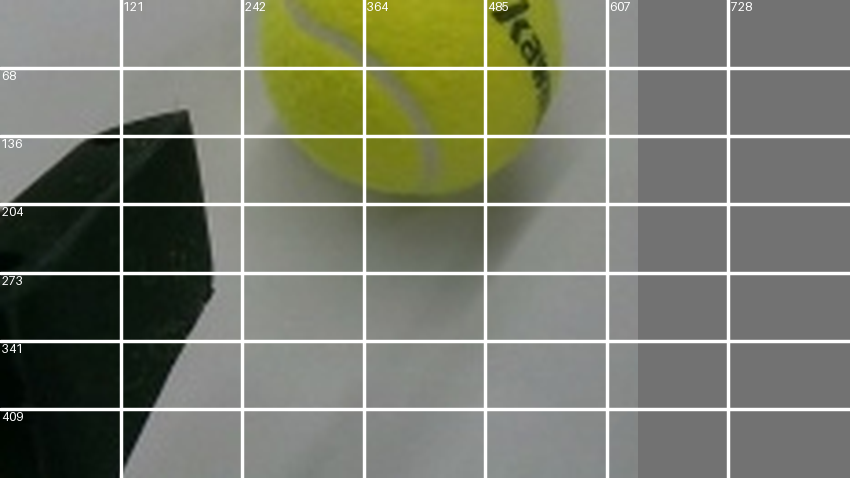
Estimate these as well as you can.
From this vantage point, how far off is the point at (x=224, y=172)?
199 millimeters
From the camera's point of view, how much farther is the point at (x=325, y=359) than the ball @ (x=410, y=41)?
31 millimeters
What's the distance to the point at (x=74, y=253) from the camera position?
78 millimeters
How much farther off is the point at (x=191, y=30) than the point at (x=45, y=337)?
144 millimeters
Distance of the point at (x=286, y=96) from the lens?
164 millimeters
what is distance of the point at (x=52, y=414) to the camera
77 millimeters
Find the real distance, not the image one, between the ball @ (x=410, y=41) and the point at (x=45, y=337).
93 millimeters
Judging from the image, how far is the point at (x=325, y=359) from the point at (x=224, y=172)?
53 millimeters
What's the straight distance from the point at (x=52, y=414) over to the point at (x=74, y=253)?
15 millimeters
